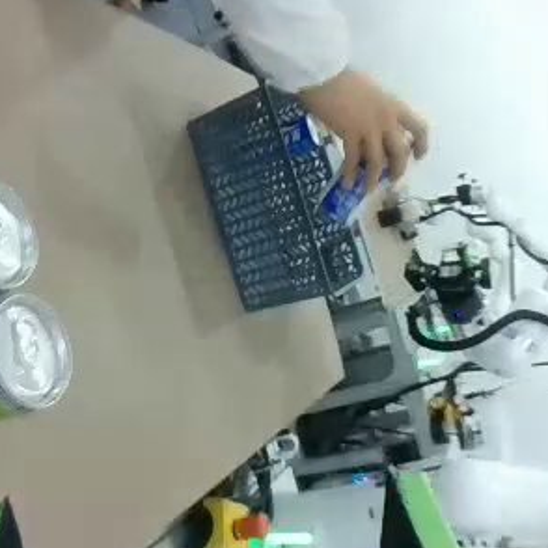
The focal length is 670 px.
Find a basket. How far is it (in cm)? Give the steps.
Pixel: (291, 252)
Opposite edges: (242, 97), (307, 297)
Size in pixels = √((307 - 242)² + (297 - 97)²) = 210 px
Physical size ≈ 27.9 cm
Distance = focal length · physical size / size in pixels = 670 · 27.9 / 210 = 89.0 cm
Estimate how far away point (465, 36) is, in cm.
386.3
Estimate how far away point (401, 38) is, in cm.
405.9
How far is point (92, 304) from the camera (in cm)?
61.6
